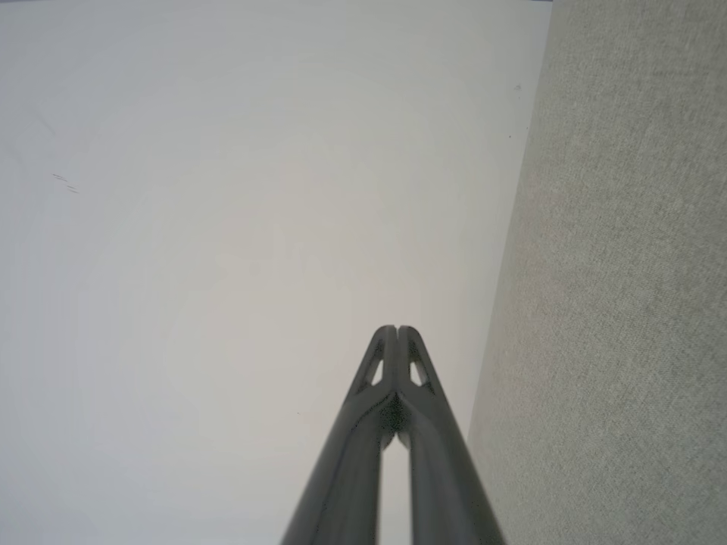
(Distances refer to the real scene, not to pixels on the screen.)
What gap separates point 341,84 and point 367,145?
0.288 feet

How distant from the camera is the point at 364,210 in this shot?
0.59 meters

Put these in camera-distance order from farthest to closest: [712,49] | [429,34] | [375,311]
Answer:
[375,311] → [429,34] → [712,49]

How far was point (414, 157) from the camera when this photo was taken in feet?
1.82

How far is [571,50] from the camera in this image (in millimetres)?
244

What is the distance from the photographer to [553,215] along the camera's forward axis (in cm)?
26.0

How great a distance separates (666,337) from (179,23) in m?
0.60

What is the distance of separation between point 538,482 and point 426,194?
1.374ft

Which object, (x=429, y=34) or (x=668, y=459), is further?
(x=429, y=34)

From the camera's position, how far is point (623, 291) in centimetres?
17.9

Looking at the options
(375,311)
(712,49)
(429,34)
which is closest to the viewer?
(712,49)

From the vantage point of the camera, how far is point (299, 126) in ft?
1.75

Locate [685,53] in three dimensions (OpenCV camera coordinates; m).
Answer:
(0.136, -0.093, 0.142)

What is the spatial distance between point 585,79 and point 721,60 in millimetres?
106

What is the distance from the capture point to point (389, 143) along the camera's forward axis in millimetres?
544

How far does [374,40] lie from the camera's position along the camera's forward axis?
48.0cm

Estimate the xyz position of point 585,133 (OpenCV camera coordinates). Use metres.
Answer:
(0.137, -0.086, 0.219)

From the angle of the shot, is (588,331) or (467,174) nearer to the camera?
(588,331)

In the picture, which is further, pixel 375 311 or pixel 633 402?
pixel 375 311

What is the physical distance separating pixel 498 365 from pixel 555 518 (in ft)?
0.49

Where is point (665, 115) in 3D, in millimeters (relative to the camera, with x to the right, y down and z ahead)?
(134, -70, 153)

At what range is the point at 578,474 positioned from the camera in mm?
218

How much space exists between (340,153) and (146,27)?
286 mm
